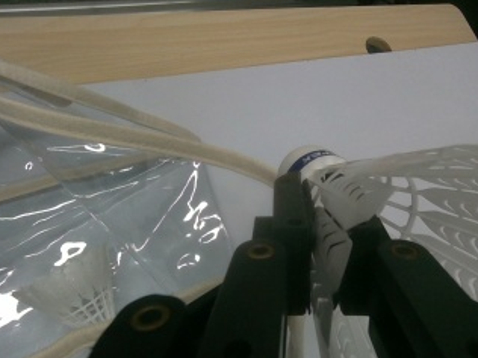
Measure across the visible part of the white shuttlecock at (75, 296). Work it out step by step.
Actual size ~ 5.3 cm
Edges: (57, 267), (92, 324)
Size in the image = sqrt((92 - 57)**2 + (324 - 267)**2) = 67 px
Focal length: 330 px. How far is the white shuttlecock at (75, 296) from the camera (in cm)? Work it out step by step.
Depth = focal length * actual size / size in the image = 330 * 5.3 / 67 = 26.1 cm
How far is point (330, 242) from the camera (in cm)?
8.5
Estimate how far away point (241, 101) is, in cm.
36.9
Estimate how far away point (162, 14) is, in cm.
39.4
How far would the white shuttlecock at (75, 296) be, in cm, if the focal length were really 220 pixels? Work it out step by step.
Depth = focal length * actual size / size in the image = 220 * 5.3 / 67 = 17.4 cm
